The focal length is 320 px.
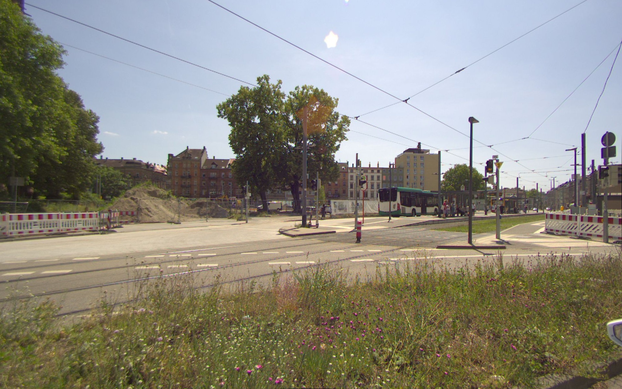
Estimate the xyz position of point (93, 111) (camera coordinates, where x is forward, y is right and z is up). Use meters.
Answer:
(38.46, -26.49, 9.85)

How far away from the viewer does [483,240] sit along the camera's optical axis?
42.6ft

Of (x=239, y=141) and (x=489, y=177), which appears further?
(x=239, y=141)

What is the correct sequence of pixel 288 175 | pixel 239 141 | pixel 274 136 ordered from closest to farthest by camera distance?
pixel 274 136 < pixel 239 141 < pixel 288 175

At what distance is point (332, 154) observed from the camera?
53772mm

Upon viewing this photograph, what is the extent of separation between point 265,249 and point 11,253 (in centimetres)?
715

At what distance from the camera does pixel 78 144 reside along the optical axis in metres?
35.5

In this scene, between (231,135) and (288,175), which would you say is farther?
(288,175)

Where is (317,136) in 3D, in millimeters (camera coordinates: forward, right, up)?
(50131, 667, 9056)

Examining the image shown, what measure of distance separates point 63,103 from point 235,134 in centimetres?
2248

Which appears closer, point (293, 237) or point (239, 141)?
point (293, 237)

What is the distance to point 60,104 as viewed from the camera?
29.8 meters

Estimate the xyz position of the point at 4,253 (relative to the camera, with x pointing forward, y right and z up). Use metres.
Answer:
(9.23, -8.96, -1.56)

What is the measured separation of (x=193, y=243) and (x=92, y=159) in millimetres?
40193

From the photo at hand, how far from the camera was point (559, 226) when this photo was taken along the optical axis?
17.9 m

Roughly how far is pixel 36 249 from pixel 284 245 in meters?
7.73

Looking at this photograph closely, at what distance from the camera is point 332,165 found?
50.9 meters

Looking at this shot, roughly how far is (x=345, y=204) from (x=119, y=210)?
911 inches

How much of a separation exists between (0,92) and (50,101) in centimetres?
505

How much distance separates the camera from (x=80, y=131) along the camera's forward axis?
38054mm

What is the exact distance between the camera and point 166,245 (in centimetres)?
1097

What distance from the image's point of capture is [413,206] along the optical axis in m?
35.6

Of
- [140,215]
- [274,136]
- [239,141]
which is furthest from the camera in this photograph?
[239,141]
